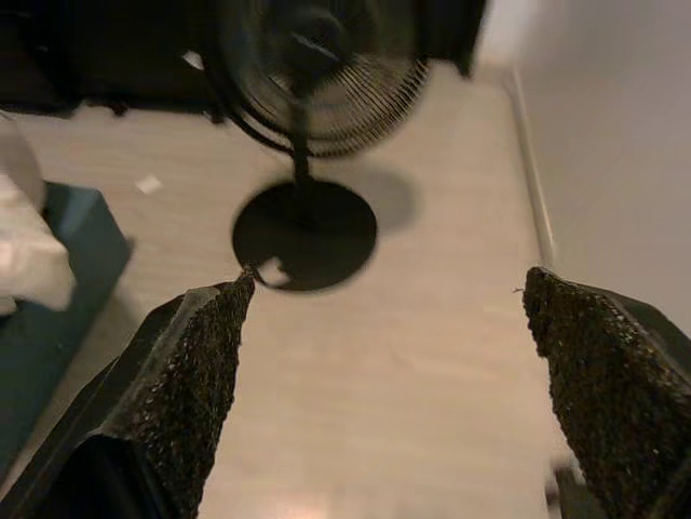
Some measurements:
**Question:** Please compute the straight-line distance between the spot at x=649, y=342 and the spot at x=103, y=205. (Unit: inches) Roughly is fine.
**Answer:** 35 inches

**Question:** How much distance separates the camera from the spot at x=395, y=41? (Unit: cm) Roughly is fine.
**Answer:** Its depth is about 55 centimeters.

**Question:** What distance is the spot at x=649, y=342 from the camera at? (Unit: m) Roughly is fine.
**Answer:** Roughly 0.07 meters from the viewpoint.

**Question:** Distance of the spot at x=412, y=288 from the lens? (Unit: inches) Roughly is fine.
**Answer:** Around 33 inches.

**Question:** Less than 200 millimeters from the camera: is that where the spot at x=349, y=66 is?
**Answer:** no

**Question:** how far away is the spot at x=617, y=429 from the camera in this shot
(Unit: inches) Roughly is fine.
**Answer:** I'd estimate 3 inches.

